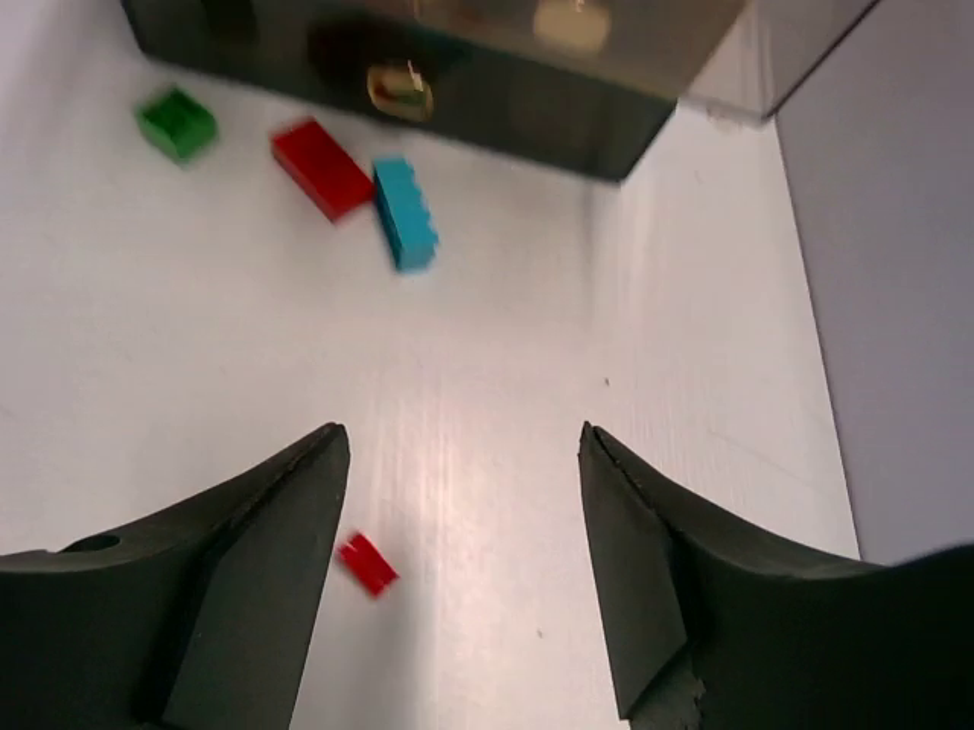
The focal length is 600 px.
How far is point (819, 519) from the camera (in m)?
0.369
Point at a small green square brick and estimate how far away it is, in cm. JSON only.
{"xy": [177, 122], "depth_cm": 34.1}
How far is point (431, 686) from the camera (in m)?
0.290
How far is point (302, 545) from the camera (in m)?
0.114
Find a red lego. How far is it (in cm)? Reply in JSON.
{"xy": [312, 158], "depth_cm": 35.0}
